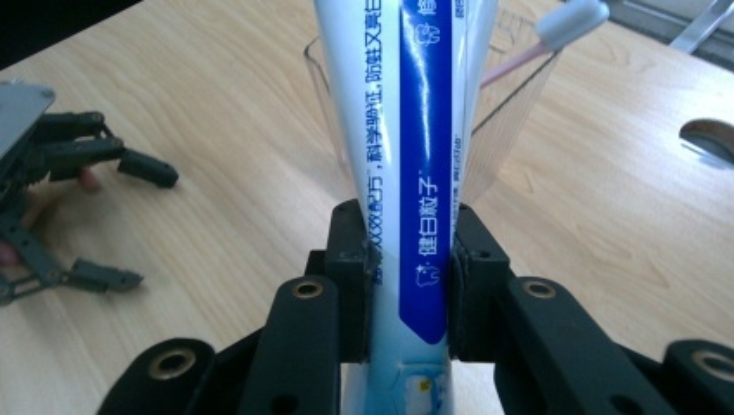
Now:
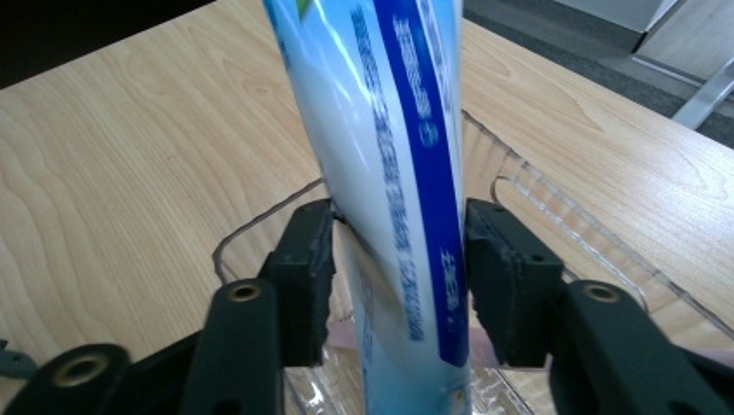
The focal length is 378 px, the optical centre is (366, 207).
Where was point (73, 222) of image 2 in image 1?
[171, 105]
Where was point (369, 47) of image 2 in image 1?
out of view
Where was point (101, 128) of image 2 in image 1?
[175, 47]
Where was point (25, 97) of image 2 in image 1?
[112, 30]
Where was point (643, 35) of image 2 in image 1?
out of view
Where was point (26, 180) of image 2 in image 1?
[131, 83]
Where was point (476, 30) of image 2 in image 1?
out of view
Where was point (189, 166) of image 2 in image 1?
[246, 67]
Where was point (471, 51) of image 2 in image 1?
out of view
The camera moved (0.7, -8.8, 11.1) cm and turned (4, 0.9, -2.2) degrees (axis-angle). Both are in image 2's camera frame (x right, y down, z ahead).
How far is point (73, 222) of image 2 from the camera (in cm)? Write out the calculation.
In image 1: (171, 105)
Lens distortion: small
Corrected for the turn = (171, 105) rotated by (-4, -0.9, 2.2) degrees = (170, 125)
Disparity in x = 170 − 73 = 97 px
Pixels from centre = 170 − 366 = -196 px
Depth = (focal length × move right − pixels from centre × move ahead) / disparity = (378 × 0.7 − (-196) × 11.1) / 97 = (264.6 − (-2175.6)) / 97 = 2440.2 / 97 = 25.2 cm
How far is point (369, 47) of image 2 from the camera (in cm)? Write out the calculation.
In image 1: out of view, so can't triangulate
Depth by eye ≈ 7.3 cm
